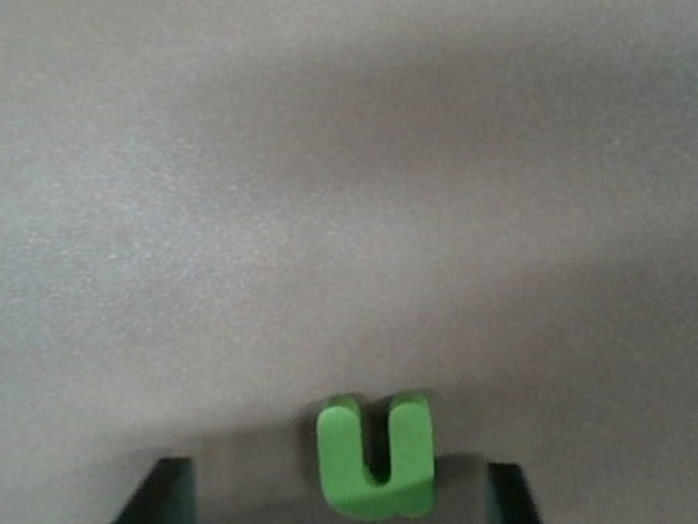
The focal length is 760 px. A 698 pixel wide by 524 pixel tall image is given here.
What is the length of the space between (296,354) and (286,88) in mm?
56

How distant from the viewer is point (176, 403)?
16.6 cm

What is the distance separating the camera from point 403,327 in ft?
0.526

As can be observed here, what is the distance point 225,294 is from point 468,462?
6.3 centimetres

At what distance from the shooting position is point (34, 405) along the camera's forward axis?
168 millimetres

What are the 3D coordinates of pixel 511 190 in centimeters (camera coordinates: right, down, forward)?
(3.4, -1.5, 15.5)

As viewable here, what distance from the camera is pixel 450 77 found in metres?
0.153

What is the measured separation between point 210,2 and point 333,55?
2.8 cm

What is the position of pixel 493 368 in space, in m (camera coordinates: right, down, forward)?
(0.031, 0.022, 0.160)

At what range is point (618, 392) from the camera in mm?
159

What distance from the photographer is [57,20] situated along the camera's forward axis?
0.157m

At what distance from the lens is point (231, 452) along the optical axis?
0.167m

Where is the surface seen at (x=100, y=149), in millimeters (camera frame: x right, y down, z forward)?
(-52, -24, 160)

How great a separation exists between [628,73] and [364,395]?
3.41 inches

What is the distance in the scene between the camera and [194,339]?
164 mm

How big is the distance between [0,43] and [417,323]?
10.5cm

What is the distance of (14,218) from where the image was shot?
0.163 meters

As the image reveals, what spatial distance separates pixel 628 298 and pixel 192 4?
0.109 m
